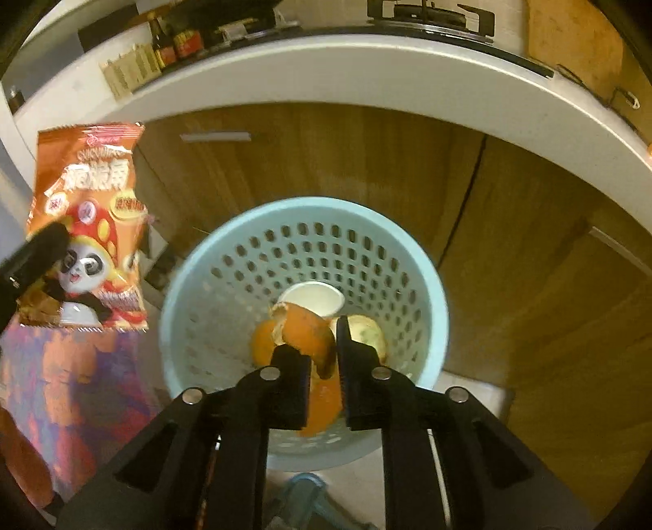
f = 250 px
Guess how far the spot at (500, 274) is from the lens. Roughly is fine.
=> about 25 centimeters
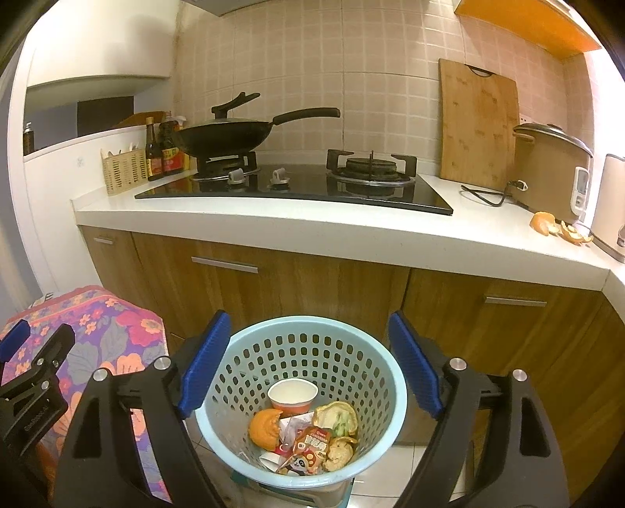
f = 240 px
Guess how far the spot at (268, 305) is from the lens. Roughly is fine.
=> about 43 centimeters
